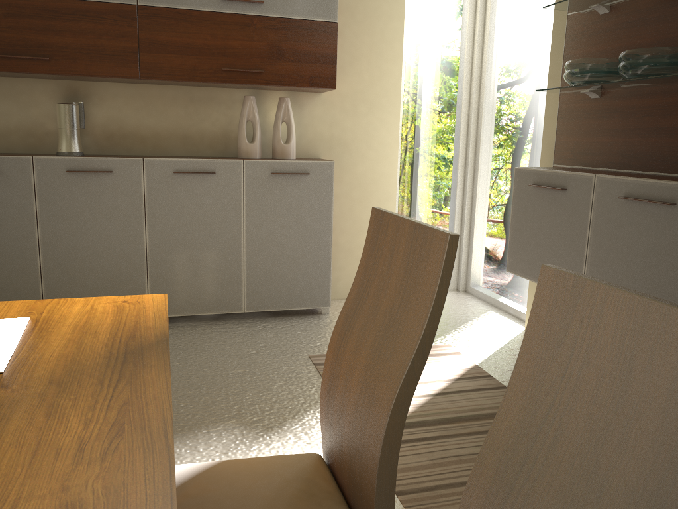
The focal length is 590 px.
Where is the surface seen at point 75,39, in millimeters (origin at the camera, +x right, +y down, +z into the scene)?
(-1429, -1167, 3189)

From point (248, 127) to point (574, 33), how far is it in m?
2.02

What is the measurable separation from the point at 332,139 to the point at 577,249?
1.95 meters

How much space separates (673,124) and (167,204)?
266cm

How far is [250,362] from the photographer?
3.07 metres

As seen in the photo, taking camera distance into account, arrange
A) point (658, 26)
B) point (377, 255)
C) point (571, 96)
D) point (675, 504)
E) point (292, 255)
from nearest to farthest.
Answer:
point (675, 504)
point (377, 255)
point (658, 26)
point (571, 96)
point (292, 255)

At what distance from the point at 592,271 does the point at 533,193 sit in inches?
22.1

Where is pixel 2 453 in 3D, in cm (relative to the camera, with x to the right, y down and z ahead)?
(-39, 23, 68)

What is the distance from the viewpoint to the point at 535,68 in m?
3.74

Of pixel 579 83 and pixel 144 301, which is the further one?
pixel 579 83

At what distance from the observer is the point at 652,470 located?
1.70 ft

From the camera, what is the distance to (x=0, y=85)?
342 cm

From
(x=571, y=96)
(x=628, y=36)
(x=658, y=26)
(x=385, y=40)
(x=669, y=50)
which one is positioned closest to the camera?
(x=669, y=50)

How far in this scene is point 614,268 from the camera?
2.44 m

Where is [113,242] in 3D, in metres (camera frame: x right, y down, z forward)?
(-1.32, -0.07, 3.45)

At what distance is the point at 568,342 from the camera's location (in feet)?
2.10

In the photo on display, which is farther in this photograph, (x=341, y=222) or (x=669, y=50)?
(x=341, y=222)

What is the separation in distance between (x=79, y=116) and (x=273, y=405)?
2.03 metres

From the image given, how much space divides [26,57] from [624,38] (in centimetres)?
304

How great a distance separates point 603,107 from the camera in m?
2.95

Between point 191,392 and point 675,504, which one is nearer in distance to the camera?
point 675,504

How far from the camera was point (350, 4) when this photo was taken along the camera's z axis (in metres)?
3.91

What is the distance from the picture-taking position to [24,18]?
3102 mm
